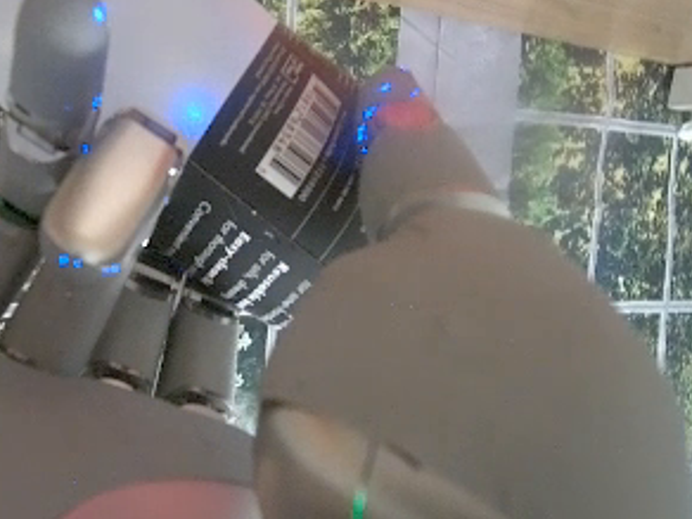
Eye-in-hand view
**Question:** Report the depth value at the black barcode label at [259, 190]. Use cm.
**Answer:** around 11.3 cm

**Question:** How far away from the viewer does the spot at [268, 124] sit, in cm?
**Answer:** around 11.3 cm

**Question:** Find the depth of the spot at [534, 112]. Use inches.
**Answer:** around 25.8 in

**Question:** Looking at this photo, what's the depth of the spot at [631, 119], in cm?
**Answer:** around 73.1 cm

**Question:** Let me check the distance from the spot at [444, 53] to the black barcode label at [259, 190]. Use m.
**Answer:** around 0.516 m

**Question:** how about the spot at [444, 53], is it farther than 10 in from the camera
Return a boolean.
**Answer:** true

